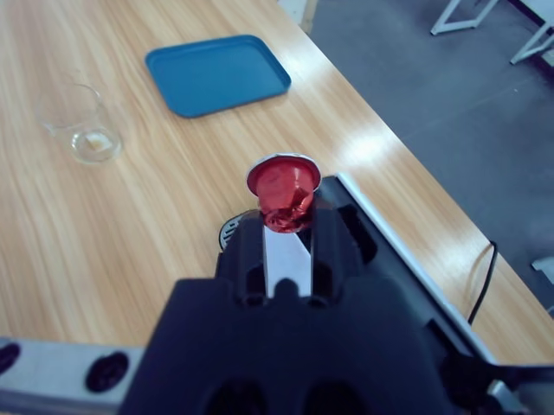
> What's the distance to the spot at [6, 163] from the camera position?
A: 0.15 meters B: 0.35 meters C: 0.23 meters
B
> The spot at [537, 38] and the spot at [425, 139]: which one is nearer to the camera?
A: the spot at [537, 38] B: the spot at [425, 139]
B
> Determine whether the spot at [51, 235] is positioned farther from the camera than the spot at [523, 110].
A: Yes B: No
B
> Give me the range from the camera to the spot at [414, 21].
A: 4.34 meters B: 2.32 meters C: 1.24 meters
B
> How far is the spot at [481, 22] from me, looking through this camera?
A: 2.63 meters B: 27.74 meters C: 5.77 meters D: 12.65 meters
A
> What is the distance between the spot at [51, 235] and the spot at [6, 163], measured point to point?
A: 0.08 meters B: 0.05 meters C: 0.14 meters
C
